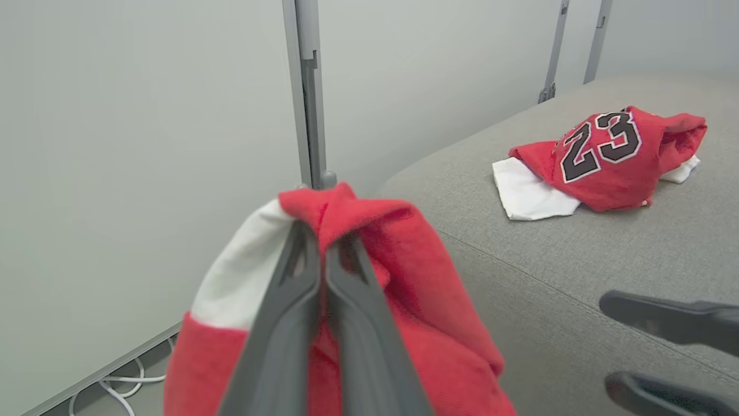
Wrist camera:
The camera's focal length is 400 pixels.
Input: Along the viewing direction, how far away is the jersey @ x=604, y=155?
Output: 46.8 centimetres
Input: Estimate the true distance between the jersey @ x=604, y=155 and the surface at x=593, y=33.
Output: 109.4 centimetres
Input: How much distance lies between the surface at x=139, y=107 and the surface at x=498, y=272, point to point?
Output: 52.6 centimetres
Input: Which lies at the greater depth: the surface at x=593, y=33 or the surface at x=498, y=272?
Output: the surface at x=593, y=33
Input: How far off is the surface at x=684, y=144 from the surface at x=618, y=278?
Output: 22.9 centimetres
